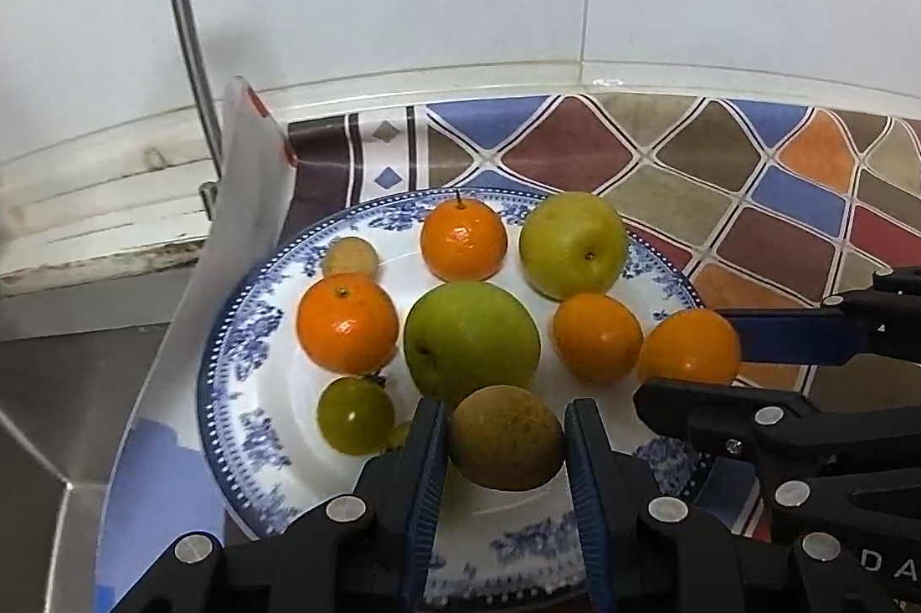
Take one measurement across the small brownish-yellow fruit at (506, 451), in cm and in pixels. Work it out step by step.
Actual size ≈ 2.4 cm
Endpoints: (506, 385), (506, 490)
Size in pixels = 490 - 385 = 105 px
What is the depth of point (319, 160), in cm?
30.9
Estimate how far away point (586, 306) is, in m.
0.20
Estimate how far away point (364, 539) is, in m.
0.07
